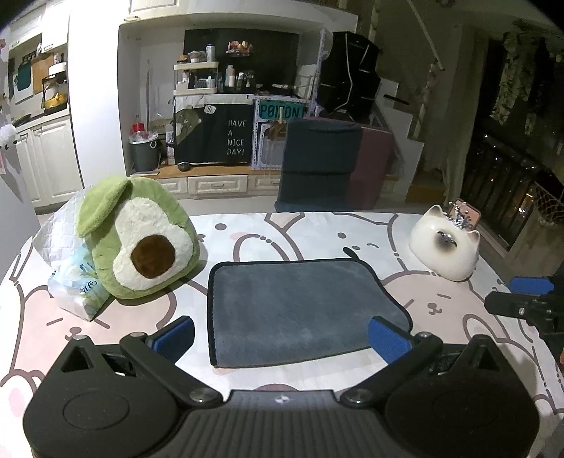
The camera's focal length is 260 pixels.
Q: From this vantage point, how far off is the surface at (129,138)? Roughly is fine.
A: Approximately 1.7 m
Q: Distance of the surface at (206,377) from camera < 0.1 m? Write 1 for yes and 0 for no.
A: 0
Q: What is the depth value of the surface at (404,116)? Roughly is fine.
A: Approximately 1.9 m
